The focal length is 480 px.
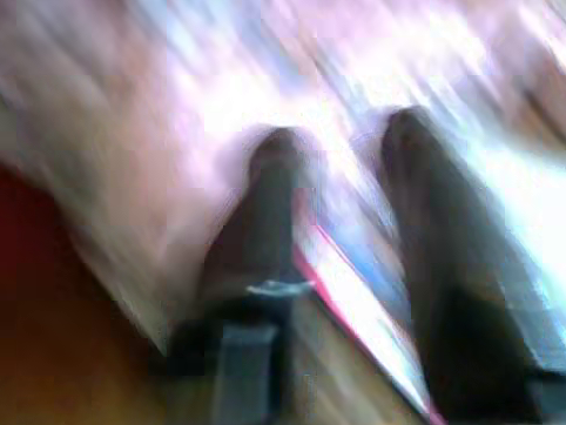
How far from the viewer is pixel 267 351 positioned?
0.066 metres

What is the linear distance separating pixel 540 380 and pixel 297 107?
40.9cm

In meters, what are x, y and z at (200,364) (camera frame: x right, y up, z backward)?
(-0.011, -0.021, -0.065)

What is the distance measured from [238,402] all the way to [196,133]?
0.411 m

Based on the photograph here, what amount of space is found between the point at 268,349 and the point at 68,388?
0.948m

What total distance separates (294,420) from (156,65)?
48.0cm

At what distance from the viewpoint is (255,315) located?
0.074m

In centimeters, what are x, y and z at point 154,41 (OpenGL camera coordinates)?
(-13.6, 18.2, -50.1)

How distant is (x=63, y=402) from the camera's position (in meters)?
0.872

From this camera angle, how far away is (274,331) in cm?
7.0

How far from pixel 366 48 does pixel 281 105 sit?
0.150 meters

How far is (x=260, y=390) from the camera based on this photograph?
62 mm

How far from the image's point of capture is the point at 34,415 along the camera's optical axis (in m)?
0.864

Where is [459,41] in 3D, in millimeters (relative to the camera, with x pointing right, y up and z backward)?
(226, 219, -578)

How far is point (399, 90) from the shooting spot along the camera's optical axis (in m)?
0.524

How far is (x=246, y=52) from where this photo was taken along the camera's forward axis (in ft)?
1.695

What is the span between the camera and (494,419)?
0.386ft
